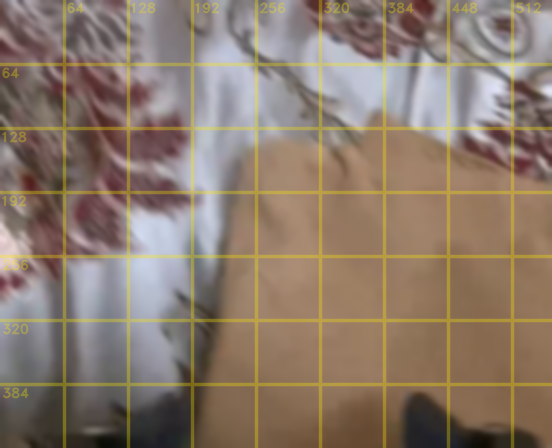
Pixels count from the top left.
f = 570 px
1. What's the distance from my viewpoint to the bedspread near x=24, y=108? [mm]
234 mm.
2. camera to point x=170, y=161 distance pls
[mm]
283 mm.
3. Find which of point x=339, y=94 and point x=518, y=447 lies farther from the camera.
Point x=339, y=94.
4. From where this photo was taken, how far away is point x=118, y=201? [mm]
257 mm.
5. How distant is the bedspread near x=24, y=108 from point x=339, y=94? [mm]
202 mm.
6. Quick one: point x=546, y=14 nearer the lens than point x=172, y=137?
No.
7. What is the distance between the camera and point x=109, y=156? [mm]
265 mm.
